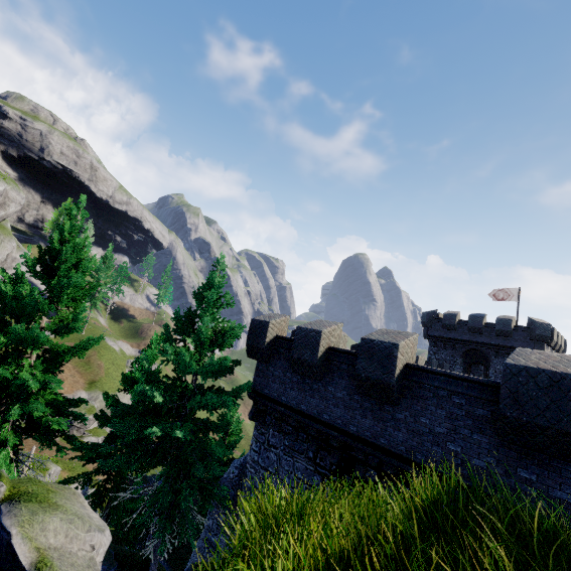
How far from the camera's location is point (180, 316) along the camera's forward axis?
14.0 m

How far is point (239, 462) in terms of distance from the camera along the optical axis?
15569 millimetres

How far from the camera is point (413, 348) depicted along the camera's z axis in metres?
10.6

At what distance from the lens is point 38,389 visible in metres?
10.7

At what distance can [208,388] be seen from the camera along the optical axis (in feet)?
45.2

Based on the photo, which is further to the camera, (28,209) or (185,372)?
(28,209)

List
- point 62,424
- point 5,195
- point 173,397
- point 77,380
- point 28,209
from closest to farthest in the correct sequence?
point 62,424
point 173,397
point 5,195
point 77,380
point 28,209

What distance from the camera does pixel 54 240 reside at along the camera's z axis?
11781 millimetres

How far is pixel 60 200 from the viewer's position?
7308cm

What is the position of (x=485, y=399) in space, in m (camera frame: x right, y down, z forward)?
(5.06, 2.88, 8.55)

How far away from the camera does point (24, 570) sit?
3631 mm

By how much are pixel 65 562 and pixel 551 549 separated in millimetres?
5099

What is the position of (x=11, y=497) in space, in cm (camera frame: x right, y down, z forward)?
(-394, 304, 458)

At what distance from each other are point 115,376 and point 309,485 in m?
47.8

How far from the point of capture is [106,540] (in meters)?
4.99

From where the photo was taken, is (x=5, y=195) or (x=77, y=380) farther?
(x=77, y=380)

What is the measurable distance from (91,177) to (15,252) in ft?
109

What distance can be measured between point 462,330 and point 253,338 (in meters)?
30.0

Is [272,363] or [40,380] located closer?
[40,380]

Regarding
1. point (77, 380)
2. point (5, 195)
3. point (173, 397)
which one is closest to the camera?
point (173, 397)

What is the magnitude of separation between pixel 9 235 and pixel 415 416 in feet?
195

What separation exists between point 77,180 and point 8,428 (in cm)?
7688

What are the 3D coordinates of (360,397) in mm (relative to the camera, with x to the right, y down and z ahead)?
(2447, 3713, 11033)
